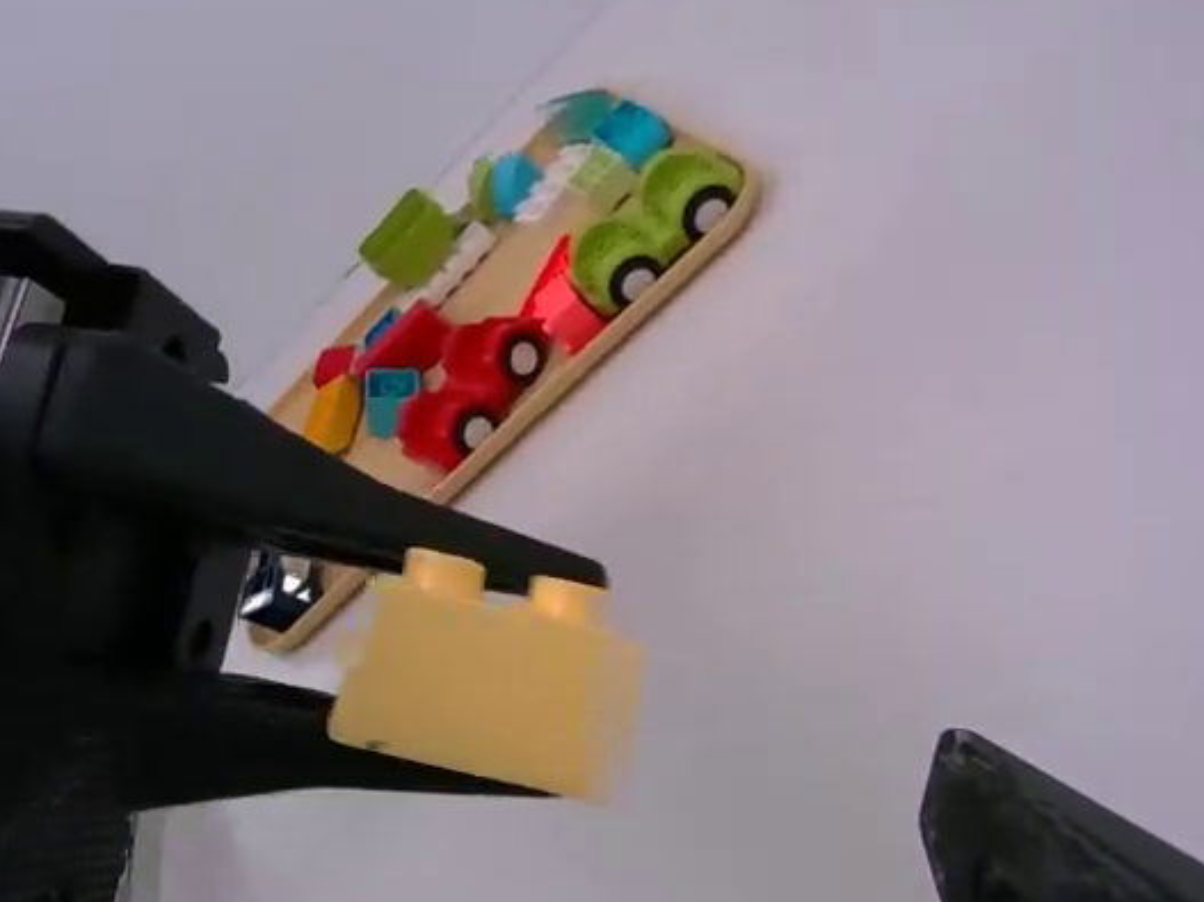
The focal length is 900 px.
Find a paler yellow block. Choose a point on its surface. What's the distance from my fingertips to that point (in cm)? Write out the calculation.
Where the fingertips would meet: at (521, 786), depth ≈ 9.5 cm
Paler yellow block: at (515, 693), depth ≈ 10.8 cm
Forward = object depth − fingertip depth = 10.8 − 9.5 = 1.3 cm
Right of the fingertips ≈ -0.1 cm
Down from the fingertips ≈ -0.7 cm
Distance = √(forward² + right² + down²) = √(1.3² + (-0.1)² + (-0.7)²) = 1.5 cm
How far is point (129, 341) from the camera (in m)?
0.12
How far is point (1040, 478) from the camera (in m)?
0.27
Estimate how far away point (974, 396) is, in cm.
29.8
